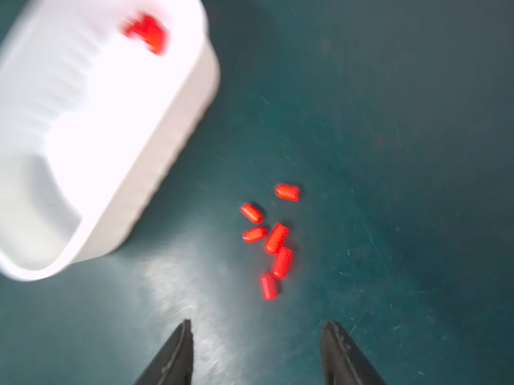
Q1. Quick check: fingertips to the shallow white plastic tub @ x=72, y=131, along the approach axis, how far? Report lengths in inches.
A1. 8.9 in

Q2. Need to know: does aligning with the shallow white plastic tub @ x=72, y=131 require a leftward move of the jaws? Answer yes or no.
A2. Yes

